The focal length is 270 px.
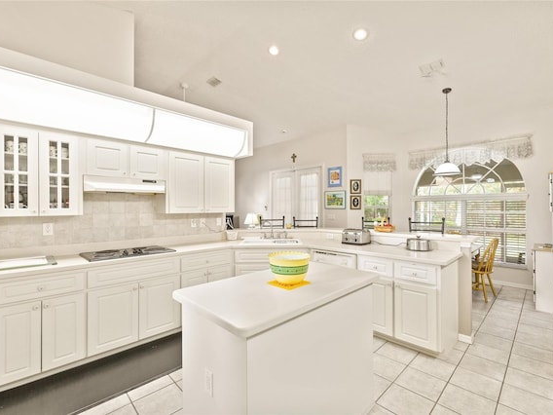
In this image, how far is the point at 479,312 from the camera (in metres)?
3.48

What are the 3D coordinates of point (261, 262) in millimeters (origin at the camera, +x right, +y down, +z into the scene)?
(-185, 692, 3450)

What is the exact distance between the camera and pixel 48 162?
8.11 feet

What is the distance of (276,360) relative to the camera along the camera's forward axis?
4.05ft

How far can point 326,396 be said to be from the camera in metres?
1.45

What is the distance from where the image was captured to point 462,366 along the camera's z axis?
90.7 inches

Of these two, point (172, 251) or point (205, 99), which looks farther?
point (205, 99)

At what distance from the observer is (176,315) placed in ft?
9.56

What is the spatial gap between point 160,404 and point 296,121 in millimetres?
4468

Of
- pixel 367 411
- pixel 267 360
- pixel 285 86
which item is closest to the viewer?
pixel 267 360

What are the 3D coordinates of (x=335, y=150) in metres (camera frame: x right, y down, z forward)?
(1.17, -1.12, 5.38)

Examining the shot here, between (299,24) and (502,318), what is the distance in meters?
4.04

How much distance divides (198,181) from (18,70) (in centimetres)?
205

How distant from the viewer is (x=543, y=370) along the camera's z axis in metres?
2.21

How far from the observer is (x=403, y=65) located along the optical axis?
3.09m

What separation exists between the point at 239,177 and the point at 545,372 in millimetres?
6940

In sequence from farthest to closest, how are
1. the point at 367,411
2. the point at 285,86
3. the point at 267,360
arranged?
the point at 285,86, the point at 367,411, the point at 267,360

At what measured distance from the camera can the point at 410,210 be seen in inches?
221

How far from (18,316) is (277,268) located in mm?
2002

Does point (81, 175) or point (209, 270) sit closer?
point (81, 175)

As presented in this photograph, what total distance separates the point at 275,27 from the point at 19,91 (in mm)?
1980

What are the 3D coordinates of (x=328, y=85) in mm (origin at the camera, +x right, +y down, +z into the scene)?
(696, -1622, 3628)
